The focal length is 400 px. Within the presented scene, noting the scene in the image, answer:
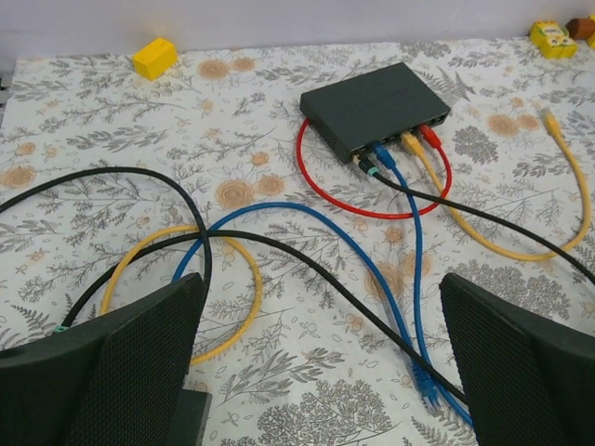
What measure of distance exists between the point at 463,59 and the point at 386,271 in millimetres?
378

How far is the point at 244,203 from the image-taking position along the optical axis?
1.411ft

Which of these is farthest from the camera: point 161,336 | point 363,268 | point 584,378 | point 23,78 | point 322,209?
point 23,78

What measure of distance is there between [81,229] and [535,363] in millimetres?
421

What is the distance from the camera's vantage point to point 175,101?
503 millimetres

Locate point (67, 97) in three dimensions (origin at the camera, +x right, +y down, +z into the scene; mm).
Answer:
(-274, -151, 499)

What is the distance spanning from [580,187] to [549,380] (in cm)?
49.2

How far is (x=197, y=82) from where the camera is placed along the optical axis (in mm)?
522

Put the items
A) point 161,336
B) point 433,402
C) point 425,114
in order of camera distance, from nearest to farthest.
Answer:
point 161,336 → point 433,402 → point 425,114

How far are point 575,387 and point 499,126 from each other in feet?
1.693

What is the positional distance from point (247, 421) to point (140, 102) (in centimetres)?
38.2

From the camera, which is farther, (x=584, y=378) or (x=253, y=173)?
(x=253, y=173)

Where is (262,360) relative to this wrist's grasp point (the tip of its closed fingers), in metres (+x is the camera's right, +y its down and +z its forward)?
(-0.040, 0.099, 0.199)

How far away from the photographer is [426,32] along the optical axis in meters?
0.585

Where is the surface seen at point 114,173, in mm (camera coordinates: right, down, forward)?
(-194, -53, 443)

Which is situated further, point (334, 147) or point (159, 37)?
point (159, 37)

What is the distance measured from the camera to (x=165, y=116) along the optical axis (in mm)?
489

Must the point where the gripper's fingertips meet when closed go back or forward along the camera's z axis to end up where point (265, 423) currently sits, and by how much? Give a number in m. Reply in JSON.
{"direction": "forward", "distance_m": 0.175}

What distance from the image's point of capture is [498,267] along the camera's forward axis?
0.402 meters

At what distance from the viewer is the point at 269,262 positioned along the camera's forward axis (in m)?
0.396

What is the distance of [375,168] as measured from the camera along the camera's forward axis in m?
0.430

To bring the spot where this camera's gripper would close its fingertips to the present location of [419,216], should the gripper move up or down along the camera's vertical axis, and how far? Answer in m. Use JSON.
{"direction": "up", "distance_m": 0.028}

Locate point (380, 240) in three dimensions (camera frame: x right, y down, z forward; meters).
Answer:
(0.088, 0.018, 0.413)

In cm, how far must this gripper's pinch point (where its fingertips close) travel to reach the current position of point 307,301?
23.4

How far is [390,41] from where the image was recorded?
0.588m

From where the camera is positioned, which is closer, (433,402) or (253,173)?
(433,402)

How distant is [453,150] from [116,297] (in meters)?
0.403
